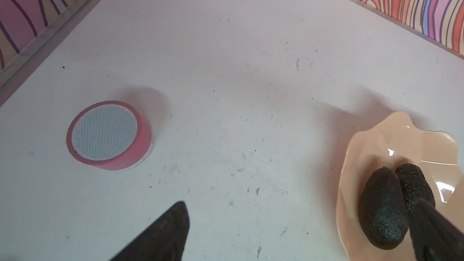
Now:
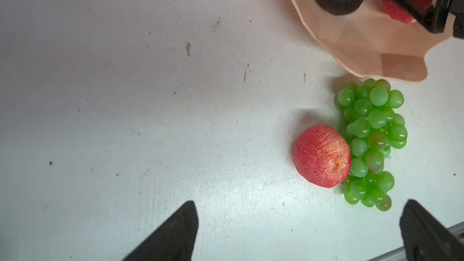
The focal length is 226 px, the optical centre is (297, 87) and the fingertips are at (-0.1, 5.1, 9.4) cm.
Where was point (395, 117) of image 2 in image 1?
out of view
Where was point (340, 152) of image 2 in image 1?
out of view
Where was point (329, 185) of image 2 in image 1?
out of view
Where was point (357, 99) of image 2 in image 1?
out of view
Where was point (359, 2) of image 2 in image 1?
[394, 244]
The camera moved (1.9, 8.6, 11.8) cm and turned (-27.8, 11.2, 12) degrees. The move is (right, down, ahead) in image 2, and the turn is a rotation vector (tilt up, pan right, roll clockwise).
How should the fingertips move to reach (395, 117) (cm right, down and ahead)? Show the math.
Match in image 1: out of view, so can't triangulate
Depth by eye: about 24.3 cm
Right of the camera = (x - centre x) * depth / focal length = (395 - 297) * 24.3 / 226 = 10.5 cm
Down from the camera = (y - centre y) * depth / focal length = (117 - 87) * 24.3 / 226 = 3.2 cm
From the fingertips = (right, down, depth) - fingertips = (10.5, 3.2, 24.3) - (-0.1, 5.1, 9.4) = (10.6, -1.9, 14.9) cm
Would closing now pinch that exact spot? no
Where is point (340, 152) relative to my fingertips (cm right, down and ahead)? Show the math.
Match in image 1: out of view, so can't triangulate
Depth by eye: about 21.7 cm
Right of the camera: about 4.1 cm
Down from the camera: about 5.9 cm
From the fingertips = (right, down, depth) - fingertips = (4.1, 5.9, 21.7) - (-0.1, 5.1, 9.4) = (4.2, 0.8, 12.3) cm
Would closing now pinch that exact spot? no
